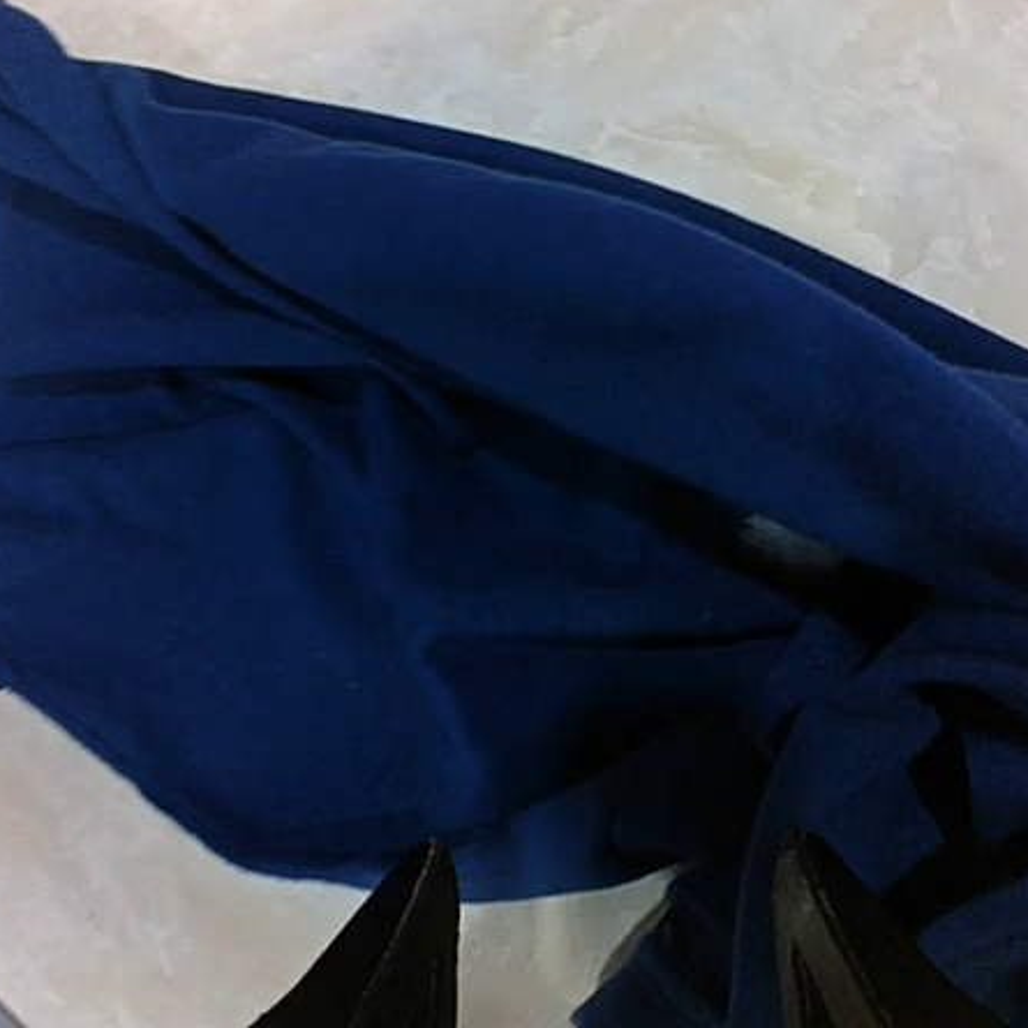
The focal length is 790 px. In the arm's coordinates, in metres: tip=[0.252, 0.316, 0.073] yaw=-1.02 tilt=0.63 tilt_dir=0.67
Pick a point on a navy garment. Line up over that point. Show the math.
Navy garment: pixel (368, 433)
Where the gripper would land: (638, 791)
Gap right in the image ≈ -0.055 m
Gap up in the image ≈ 0.074 m
Image right, in the arm's axes = (cos(yaw), sin(yaw)) = (cos(-1.02), sin(-1.02)) = (0.523, -0.852)
Image up, in the arm's axes = (-sin(yaw), cos(yaw)) = (0.852, 0.523)
Move = gap right · image right + gap up · image up = -0.055 · (0.523, -0.852) + 0.074 · (0.852, 0.523) = (0.034, 0.086) m
New position = tip + move = (0.252, 0.316) + (0.034, 0.086) = (0.286, 0.402) m
Length of the move = √(0.034² + 0.086²) = 0.092 m
Lined up before moving (within 0.02 m)? 0.092 ≥ 0.02, so no
